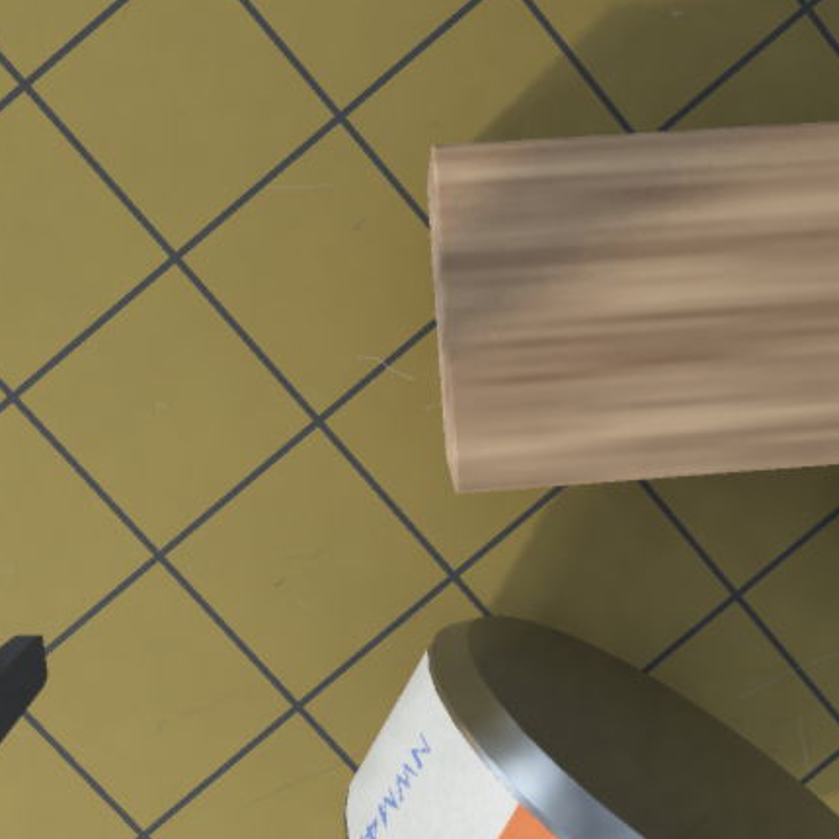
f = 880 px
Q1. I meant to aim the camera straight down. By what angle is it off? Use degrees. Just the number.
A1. 7

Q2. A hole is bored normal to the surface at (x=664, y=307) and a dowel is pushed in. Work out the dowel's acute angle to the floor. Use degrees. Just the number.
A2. 90

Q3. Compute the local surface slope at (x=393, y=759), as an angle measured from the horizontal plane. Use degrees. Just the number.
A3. 79

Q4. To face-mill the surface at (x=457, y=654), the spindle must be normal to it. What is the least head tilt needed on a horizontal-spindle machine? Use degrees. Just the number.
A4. 2

